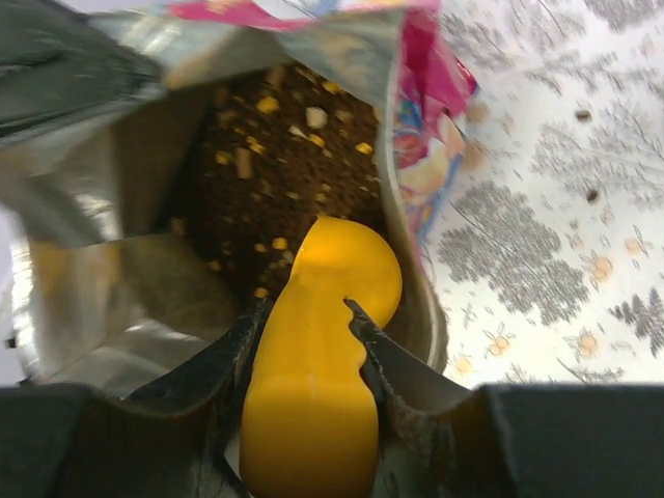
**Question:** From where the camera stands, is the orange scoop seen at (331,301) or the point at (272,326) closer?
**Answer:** The point at (272,326) is nearer.

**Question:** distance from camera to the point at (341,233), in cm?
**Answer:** 18.6 cm from the camera.

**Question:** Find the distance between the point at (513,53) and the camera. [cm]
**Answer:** Maybe 40.2 cm.

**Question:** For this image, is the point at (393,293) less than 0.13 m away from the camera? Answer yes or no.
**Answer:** No.

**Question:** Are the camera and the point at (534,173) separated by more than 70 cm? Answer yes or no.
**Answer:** No.

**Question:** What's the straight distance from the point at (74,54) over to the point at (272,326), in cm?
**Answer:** I get 12.5 cm.

